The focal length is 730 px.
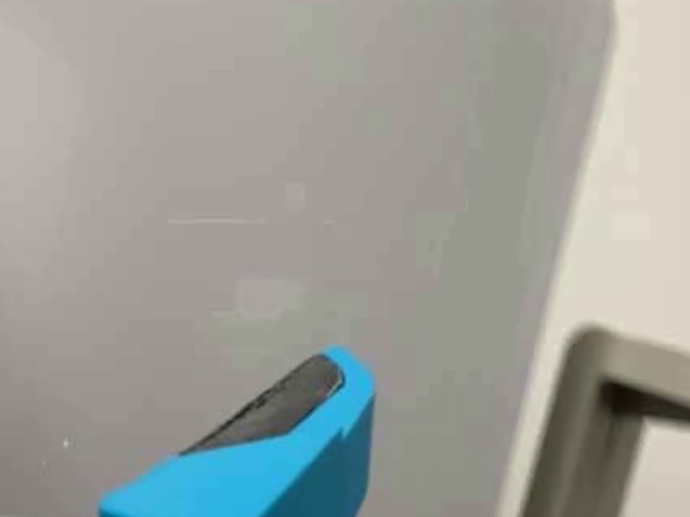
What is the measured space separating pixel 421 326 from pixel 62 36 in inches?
7.23

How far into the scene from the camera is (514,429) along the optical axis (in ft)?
0.94

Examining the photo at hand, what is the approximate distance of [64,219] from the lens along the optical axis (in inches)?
11.74

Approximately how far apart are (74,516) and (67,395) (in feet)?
0.16

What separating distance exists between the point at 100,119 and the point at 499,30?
161 mm

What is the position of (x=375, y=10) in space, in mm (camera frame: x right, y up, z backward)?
(12, 96, -292)

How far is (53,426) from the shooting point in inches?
11.70

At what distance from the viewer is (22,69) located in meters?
0.30

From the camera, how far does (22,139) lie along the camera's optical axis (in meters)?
0.30

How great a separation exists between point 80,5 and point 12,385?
0.15m

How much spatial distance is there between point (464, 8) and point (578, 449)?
0.18m

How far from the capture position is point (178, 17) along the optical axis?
296mm

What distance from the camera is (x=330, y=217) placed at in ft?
0.96

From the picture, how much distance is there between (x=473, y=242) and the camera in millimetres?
288

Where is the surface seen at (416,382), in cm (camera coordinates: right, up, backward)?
(2.8, -4.9, -28.9)

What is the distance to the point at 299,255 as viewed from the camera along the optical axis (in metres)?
0.29

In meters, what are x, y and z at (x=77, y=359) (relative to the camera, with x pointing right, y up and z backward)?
(-0.109, -0.041, -0.297)

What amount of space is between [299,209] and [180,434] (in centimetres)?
10.3
